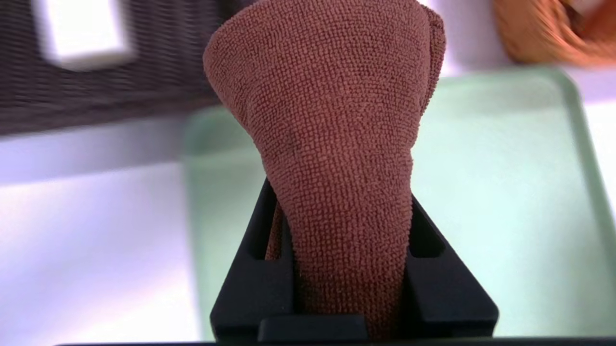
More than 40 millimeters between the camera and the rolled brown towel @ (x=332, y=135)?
Yes.
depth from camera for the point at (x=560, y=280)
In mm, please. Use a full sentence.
The estimated depth of the point at (x=560, y=280) from the camera is 285 millimeters.
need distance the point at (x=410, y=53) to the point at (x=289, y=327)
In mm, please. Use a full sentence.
Between the point at (x=410, y=53) and the point at (x=289, y=327), the distance is 73 millimeters.
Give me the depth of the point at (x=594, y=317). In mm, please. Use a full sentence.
The distance between the lens and the point at (x=594, y=317) is 281 millimeters.
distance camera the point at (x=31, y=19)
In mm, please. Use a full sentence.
Measured from the camera, the point at (x=31, y=19) is 296 millimeters away.
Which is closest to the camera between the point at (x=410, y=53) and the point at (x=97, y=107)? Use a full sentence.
Between the point at (x=410, y=53) and the point at (x=97, y=107), the lens is nearest to the point at (x=410, y=53).
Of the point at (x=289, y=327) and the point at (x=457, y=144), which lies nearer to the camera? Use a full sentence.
Between the point at (x=289, y=327) and the point at (x=457, y=144), the one closer to the camera is the point at (x=289, y=327).
